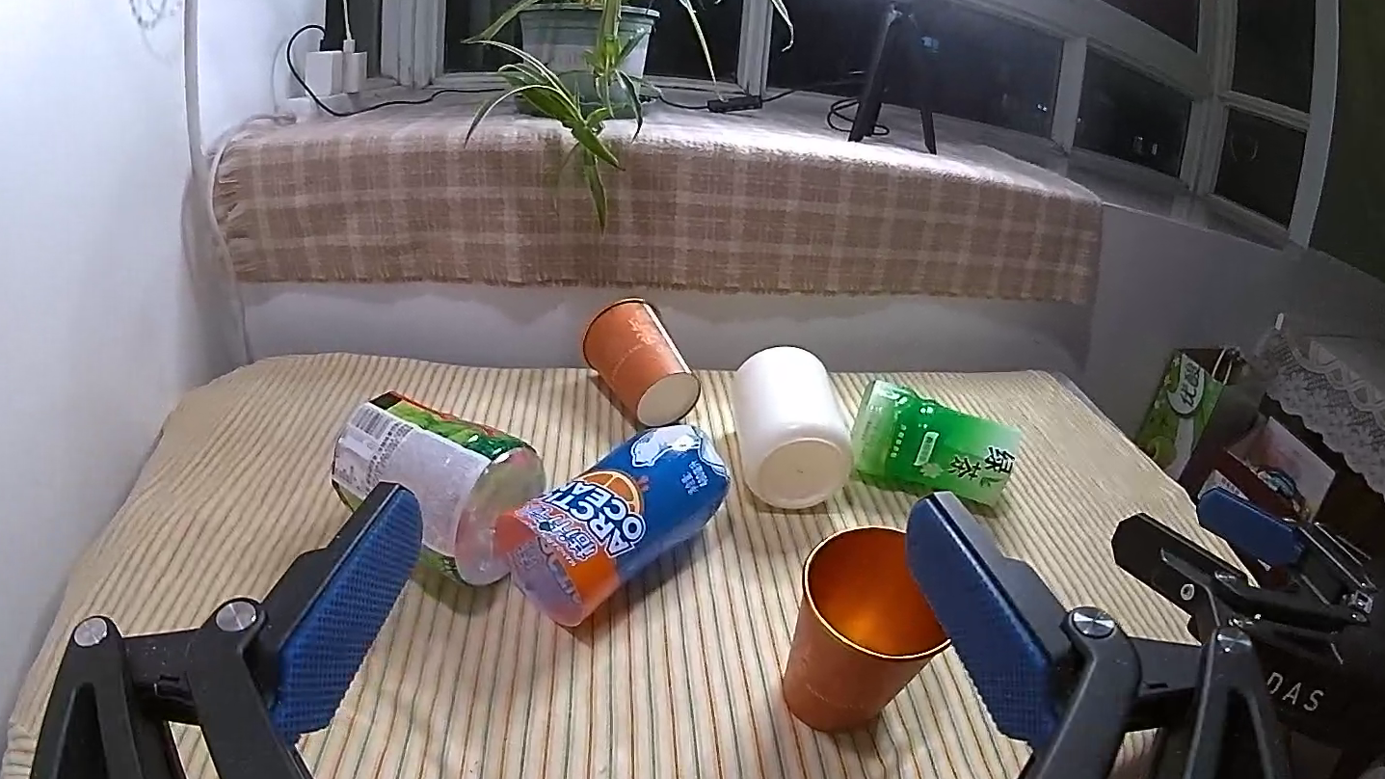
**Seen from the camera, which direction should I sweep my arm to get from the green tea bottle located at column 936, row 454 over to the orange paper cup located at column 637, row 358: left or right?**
Left

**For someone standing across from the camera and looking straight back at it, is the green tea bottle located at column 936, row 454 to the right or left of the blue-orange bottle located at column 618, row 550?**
Left

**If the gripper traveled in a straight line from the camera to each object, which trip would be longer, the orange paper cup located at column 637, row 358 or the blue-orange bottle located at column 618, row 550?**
The orange paper cup

